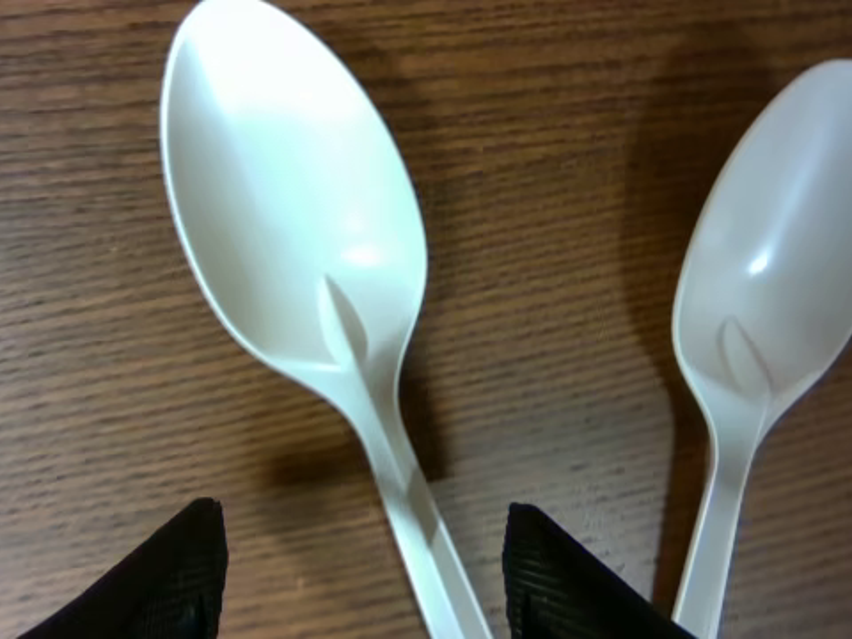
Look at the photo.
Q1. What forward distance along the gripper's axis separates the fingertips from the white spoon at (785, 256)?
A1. About 25 mm along the axis.

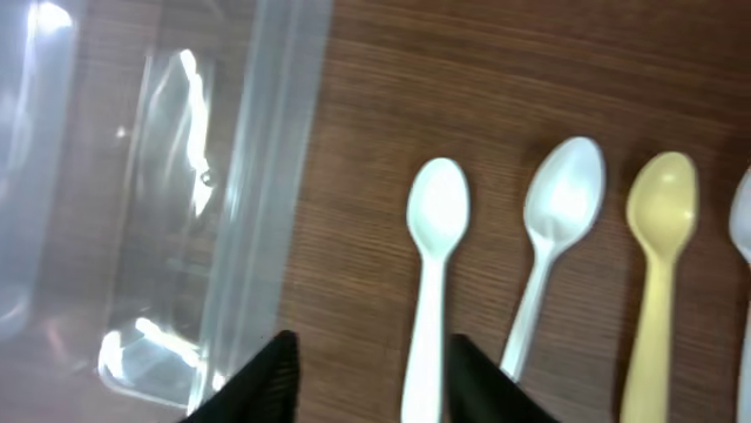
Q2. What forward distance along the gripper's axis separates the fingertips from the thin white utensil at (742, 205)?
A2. About 108 mm along the axis.

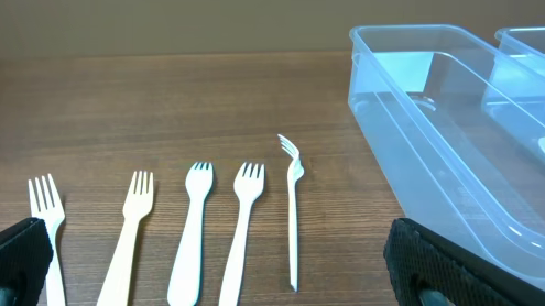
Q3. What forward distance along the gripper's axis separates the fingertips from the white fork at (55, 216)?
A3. About 174 mm along the axis.

